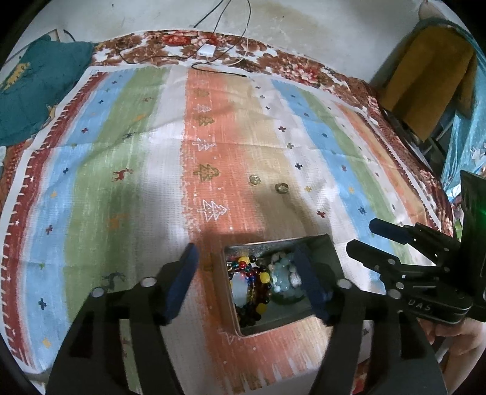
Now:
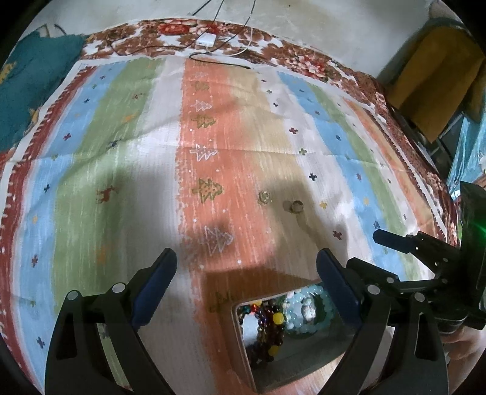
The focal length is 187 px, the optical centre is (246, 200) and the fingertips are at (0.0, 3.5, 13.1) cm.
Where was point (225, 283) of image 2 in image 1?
[218, 245]
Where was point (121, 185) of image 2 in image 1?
[134, 167]
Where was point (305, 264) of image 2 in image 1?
[291, 236]
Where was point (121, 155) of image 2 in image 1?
[135, 144]
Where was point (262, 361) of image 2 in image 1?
[250, 318]
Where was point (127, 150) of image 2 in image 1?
[140, 141]
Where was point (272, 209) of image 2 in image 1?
[261, 189]
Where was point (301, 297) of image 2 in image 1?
[287, 262]
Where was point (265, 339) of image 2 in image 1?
[253, 299]
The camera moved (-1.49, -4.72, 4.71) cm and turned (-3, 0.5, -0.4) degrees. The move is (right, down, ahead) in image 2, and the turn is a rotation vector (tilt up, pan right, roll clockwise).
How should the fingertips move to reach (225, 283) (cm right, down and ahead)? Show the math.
In image 1: (218, 245)
Lens distortion: too large to triangulate
Depth ≈ 19.6 cm
Right of the camera ≈ -2.4 cm
Down from the camera ≈ 9.3 cm
Offset = (right, down, depth) − fingertips = (-2.4, 9.3, 19.6) − (0.0, 3.5, 13.1) = (-2.4, 5.8, 6.5) cm
If I closed now, would that point be between the fingertips? no
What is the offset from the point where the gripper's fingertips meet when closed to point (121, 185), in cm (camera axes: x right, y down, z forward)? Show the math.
In image 1: (134, 167)
Lens distortion: too large to triangulate
Depth ≈ 20.8 cm
Right of the camera ≈ -16.7 cm
Down from the camera ≈ -2.1 cm
Offset = (right, down, depth) − fingertips = (-16.7, -2.1, 20.8) − (0.0, 3.5, 13.1) = (-16.7, -5.6, 7.7) cm
If I closed now, would that point be between the fingertips? no
